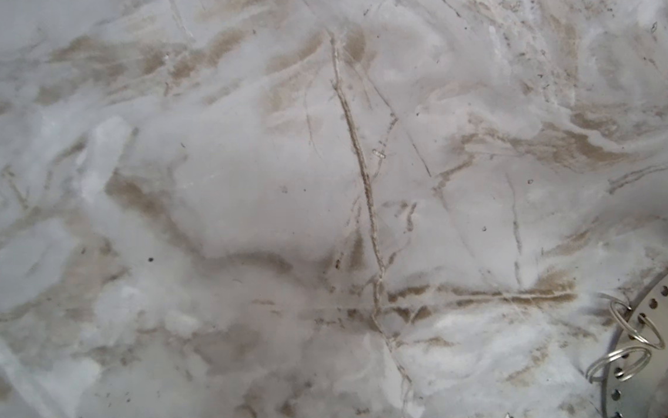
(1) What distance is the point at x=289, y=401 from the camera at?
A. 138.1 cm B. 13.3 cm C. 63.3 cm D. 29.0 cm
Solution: B
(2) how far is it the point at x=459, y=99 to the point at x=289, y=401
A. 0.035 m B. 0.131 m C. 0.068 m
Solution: B
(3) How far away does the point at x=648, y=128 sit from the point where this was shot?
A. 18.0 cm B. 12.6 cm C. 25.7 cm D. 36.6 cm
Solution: A
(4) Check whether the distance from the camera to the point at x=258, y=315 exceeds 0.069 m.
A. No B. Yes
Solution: B
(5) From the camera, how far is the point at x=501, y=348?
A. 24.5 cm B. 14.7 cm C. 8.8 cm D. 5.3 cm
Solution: B
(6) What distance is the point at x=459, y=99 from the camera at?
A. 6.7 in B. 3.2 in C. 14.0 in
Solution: A
